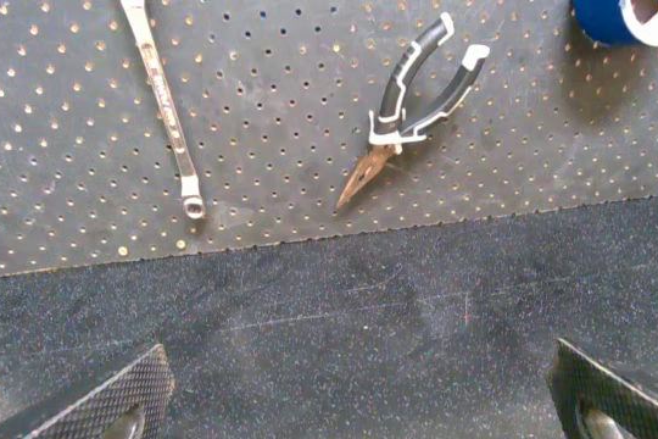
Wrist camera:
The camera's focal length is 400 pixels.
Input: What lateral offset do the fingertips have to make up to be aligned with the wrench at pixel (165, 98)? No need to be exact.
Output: About 15 centimeters left.
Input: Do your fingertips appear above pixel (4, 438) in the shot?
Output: Yes.
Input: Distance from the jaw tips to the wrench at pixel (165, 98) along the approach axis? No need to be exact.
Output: The wrench at pixel (165, 98): 22 centimeters.
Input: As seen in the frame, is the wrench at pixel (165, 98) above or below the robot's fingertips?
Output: The wrench at pixel (165, 98) appears above the robot's fingertips in the frame.
